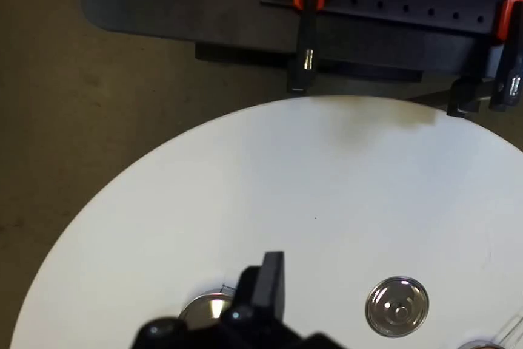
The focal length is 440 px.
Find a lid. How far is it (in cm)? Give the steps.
Location: (396, 302)
Edges: (365, 306), (428, 306)
Size in pixels = 428 - 365 = 63 px
Actual size ≈ 9.2 cm
Distance from the camera = focal length × actual size / size in pixels = 440 × 9.2 / 63 = 64.3 cm
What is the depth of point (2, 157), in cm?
136.0
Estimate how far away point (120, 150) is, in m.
1.40
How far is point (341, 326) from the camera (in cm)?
63.5
